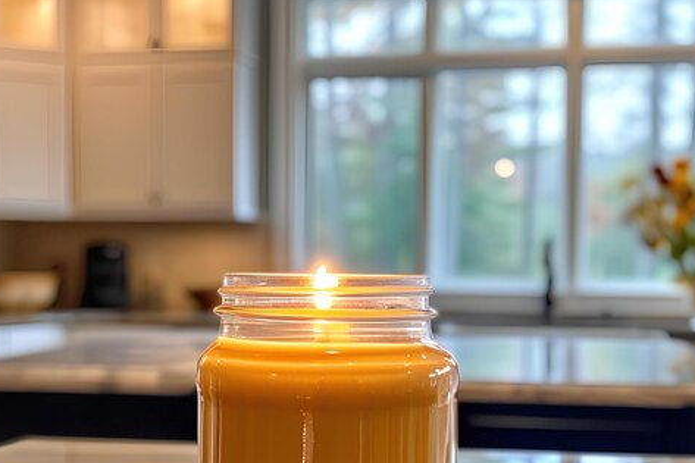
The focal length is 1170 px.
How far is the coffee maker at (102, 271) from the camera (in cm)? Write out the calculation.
Edge pixels: (104, 241), (104, 309)
Physical size ≈ 31.7 cm
Apparent size = 309 − 241 = 68 px
Depth = focal length × physical size ÷ apparent size = 1170 × 31.7 ÷ 68 = 545.4 cm
